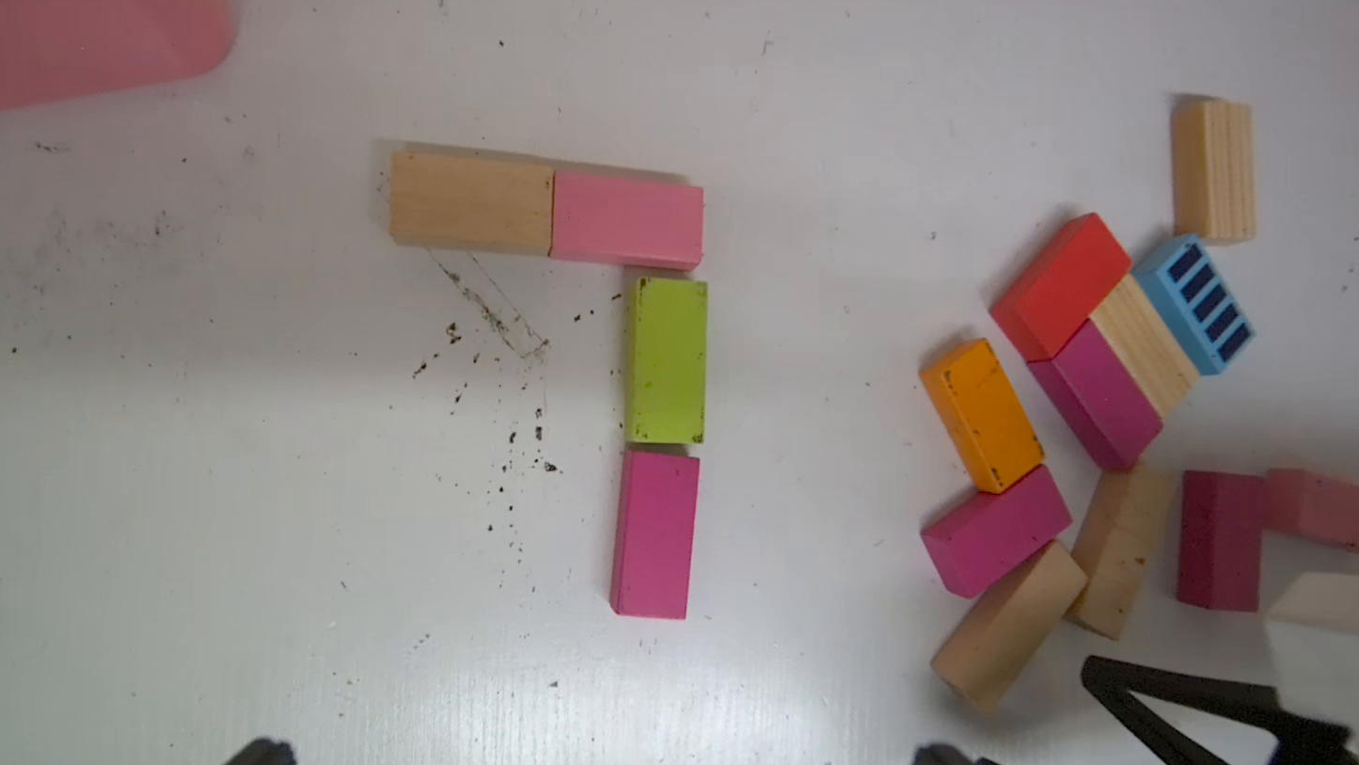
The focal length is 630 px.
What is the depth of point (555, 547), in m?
0.250
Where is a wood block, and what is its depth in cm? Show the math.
Position in the image: (461, 201)
Opposite edges: (391, 196), (552, 210)
Size in pixels = √((552 − 391)² + (210 − 196)²) = 162 px
Physical size ≈ 5.9 cm
Distance = focal length × physical size ÷ size in pixels = 630 × 5.9 ÷ 162 = 22.9 cm
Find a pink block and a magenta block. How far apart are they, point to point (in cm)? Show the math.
Pink block: pixel (1000, 527), depth ≈ 27.1 cm
Magenta block: pixel (655, 534), depth ≈ 24.4 cm
Offset in the image plane ≈ 15.1 cm
Depth offset = 27.1 − 24.4 = 2.7 cm
Total distance = √(offset in the image plane² + depth offset²) = √(15.1² + 2.7²) = 15.3 cm
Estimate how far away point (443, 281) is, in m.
0.245
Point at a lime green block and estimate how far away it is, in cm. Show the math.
Position in the image: (668, 327)
Opposite edges: (665, 443), (669, 279)
Size in pixels = √((669 − 665)² + (443 − 279)²) = 164 px
Physical size ≈ 6.0 cm
Distance = focal length × physical size ÷ size in pixels = 630 × 6.0 ÷ 164 = 23.0 cm
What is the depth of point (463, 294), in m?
0.246
